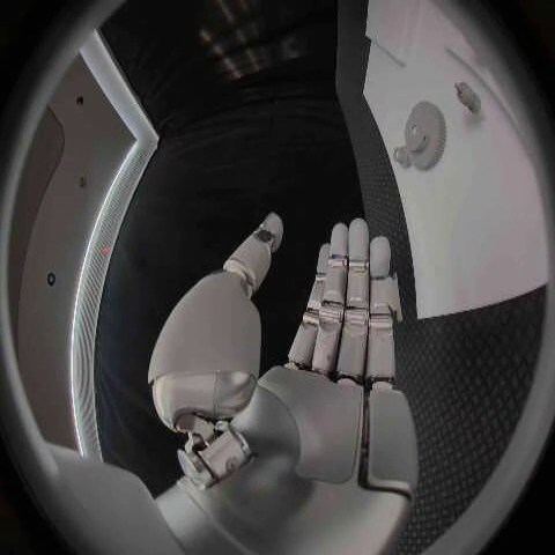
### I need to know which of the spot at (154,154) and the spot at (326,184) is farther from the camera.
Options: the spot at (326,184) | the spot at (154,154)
the spot at (154,154)

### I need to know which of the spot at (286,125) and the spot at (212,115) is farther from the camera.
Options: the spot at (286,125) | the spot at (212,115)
the spot at (212,115)

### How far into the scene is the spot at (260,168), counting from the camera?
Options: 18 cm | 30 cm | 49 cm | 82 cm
82 cm

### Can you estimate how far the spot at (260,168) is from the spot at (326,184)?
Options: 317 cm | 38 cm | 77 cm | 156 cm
38 cm

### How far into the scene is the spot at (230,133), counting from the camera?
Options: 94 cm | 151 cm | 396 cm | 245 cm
94 cm

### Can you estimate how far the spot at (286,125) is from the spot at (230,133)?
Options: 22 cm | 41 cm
41 cm

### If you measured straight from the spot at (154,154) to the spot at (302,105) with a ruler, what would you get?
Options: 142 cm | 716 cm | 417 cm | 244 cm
142 cm

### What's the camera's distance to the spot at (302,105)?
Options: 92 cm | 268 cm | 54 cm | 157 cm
92 cm

